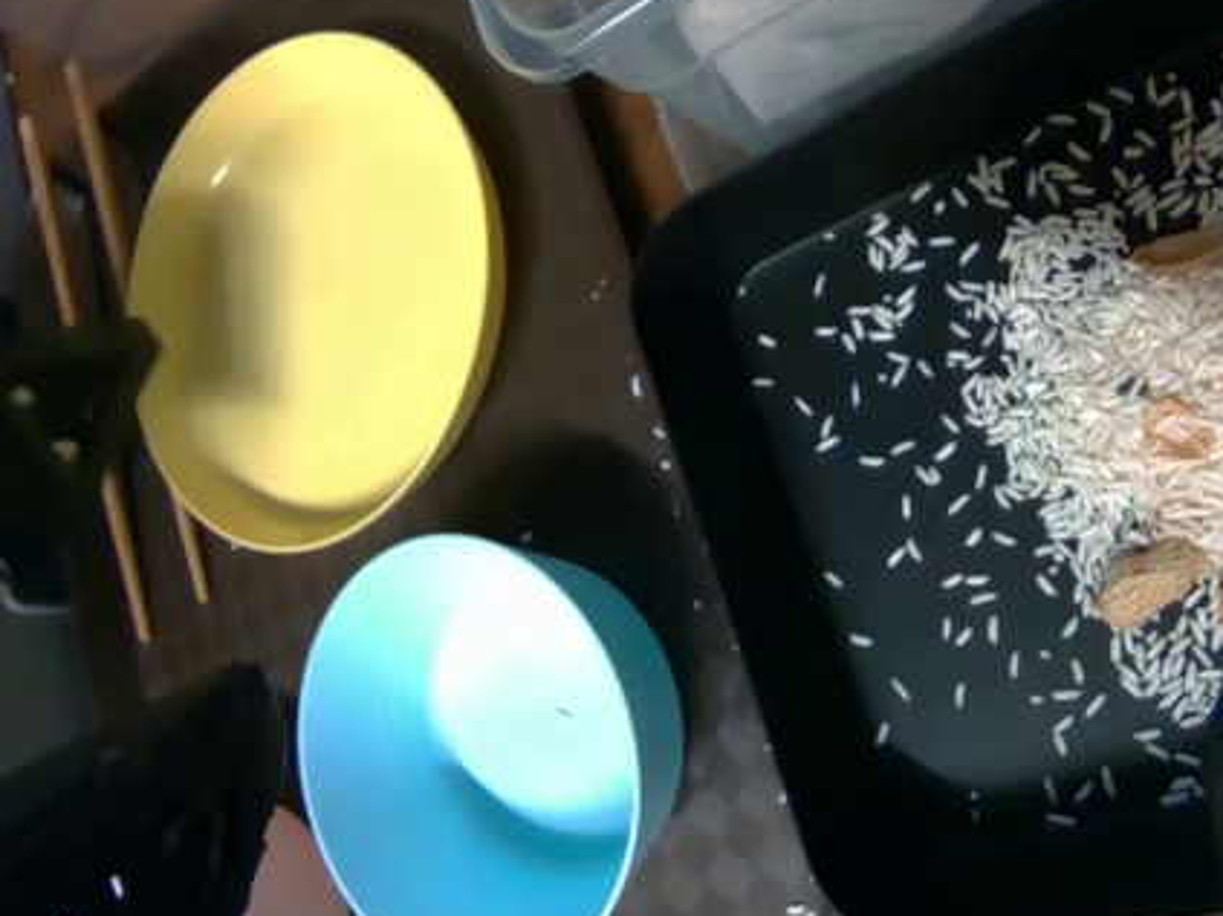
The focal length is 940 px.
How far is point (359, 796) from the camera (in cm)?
27.6
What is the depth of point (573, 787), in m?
0.284
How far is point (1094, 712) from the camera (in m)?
0.223
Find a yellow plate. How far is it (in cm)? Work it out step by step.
Position in the image: (319, 247)
Edge pixels: (315, 36), (315, 547)
Apparent size = 547 - 36 = 511 px
Actual size ≈ 18.0 cm
Depth = focal length × actual size / apparent size = 940 × 18.0 / 511 = 33.1 cm
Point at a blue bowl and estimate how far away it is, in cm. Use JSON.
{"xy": [492, 712], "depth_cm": 29.8}
